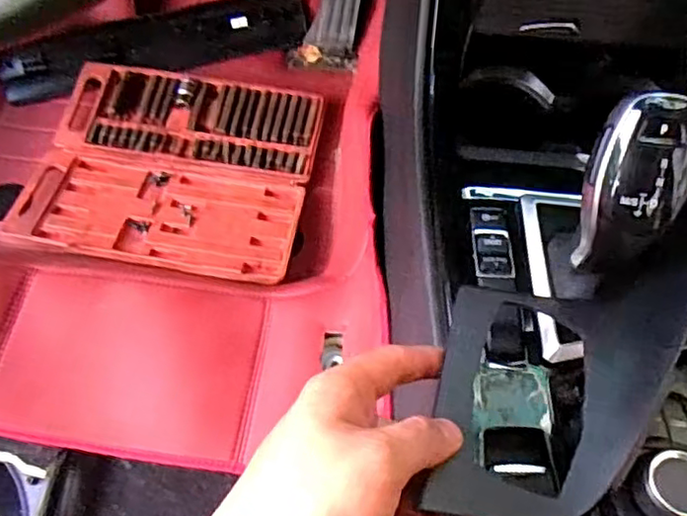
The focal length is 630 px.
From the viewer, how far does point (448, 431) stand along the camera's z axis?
1.023 ft

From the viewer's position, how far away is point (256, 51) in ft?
2.861

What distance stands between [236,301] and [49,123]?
38.1cm

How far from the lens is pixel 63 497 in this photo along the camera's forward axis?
1.901ft

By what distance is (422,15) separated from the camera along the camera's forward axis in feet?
1.652

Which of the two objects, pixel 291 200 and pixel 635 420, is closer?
pixel 635 420

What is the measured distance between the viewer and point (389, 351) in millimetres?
336

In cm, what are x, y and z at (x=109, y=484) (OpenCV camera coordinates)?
(-22.7, 21.9, 59.7)

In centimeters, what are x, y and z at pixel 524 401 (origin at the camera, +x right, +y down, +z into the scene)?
(11.1, 8.9, 39.3)

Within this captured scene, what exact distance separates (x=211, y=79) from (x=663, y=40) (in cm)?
52.6

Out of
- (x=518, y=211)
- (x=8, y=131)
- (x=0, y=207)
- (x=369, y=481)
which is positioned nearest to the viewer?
(x=369, y=481)

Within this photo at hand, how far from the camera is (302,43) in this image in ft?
2.885

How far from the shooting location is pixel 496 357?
40.4cm

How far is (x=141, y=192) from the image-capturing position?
0.730 metres

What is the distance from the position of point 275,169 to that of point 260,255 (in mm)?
130

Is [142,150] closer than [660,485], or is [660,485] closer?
[660,485]

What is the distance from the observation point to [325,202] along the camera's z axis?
74.8 centimetres

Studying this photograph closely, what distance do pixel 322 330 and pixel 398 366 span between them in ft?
0.919

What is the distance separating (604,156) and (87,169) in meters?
0.600

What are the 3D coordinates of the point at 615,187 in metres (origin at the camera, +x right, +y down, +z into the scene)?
(0.144, -0.037, 0.343)

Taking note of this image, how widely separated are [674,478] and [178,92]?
68.4cm

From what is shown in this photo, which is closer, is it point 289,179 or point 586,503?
point 586,503

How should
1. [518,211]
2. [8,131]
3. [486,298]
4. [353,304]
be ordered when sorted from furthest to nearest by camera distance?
[8,131]
[353,304]
[518,211]
[486,298]
